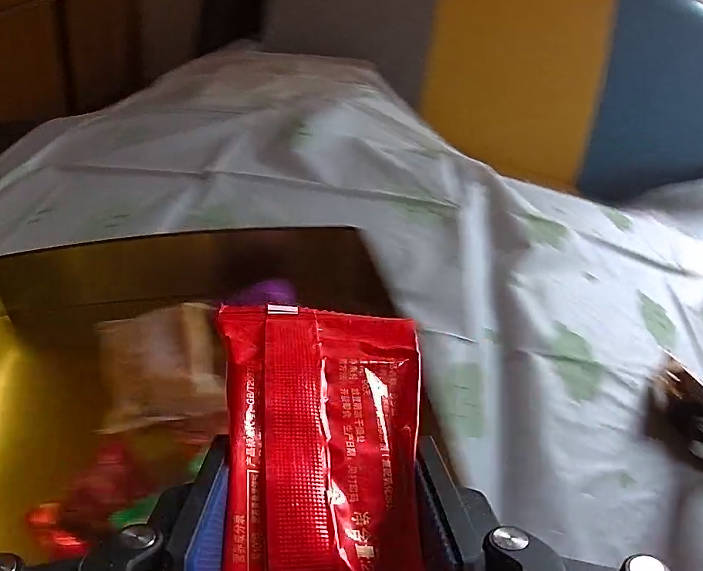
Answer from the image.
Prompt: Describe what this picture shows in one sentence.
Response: A gripper holds a shiny red packet above a gold-coloured container with other small wrapped items in it, beside a creased white cloth with green leaf shapes.

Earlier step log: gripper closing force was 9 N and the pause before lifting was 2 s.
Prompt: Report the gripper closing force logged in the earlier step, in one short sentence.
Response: The gripper closing force was 9 N.

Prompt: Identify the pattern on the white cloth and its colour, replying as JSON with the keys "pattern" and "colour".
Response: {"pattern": "leaf shapes", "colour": "green"}

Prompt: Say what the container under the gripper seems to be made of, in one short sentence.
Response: It seems to be made of shiny gold-coloured metal.

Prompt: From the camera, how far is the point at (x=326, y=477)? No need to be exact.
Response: 10 cm.

